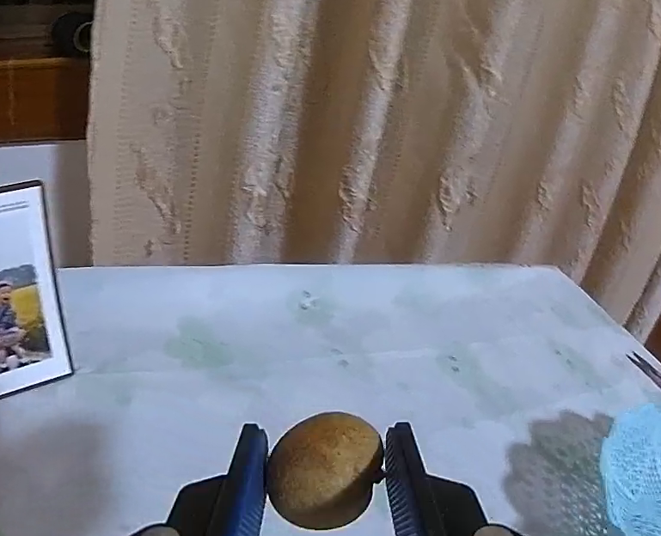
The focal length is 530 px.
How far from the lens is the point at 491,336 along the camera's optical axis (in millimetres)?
505

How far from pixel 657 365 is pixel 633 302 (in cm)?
59.6

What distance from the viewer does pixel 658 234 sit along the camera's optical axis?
3.149ft

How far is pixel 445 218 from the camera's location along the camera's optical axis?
761 millimetres

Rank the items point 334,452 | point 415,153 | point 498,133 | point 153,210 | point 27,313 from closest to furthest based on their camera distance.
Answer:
point 334,452 < point 27,313 < point 153,210 < point 415,153 < point 498,133

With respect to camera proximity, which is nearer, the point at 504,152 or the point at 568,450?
the point at 568,450

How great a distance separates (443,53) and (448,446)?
540 mm

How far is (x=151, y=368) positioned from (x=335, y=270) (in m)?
0.210

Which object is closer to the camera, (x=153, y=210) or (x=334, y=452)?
(x=334, y=452)

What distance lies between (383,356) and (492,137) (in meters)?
0.555

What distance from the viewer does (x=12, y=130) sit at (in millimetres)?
592

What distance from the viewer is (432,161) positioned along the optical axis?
745 mm

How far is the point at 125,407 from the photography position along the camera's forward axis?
340mm

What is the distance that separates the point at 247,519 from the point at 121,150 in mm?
613

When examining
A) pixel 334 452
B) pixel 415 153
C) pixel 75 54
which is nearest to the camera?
pixel 334 452

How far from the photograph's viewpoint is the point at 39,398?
1.070 feet

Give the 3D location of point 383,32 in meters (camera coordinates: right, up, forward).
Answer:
(0.062, 0.276, 0.573)

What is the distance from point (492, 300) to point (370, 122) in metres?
0.260

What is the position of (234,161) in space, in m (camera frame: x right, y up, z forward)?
(-0.115, 0.129, 0.619)

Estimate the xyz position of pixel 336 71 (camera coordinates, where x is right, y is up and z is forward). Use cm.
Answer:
(0.8, 25.8, 66.2)

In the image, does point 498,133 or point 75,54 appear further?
point 498,133

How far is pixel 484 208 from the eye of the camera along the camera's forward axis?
919 millimetres

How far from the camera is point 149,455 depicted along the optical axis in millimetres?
309
